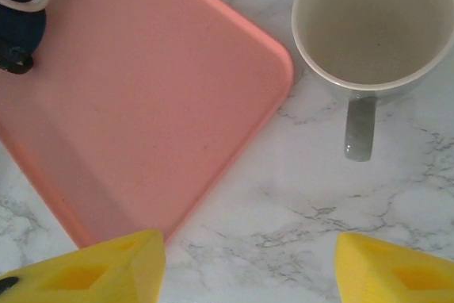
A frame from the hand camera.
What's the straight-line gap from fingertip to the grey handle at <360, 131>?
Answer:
0.097 metres
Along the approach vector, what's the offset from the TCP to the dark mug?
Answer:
0.282 metres
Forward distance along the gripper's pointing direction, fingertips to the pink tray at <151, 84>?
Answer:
0.226 metres
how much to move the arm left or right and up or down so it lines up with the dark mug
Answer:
left: 0.257 metres and up: 0.027 metres
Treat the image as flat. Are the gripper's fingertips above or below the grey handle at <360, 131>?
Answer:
below
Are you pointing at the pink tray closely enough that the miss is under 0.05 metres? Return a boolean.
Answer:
false
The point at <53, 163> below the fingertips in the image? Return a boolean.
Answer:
false
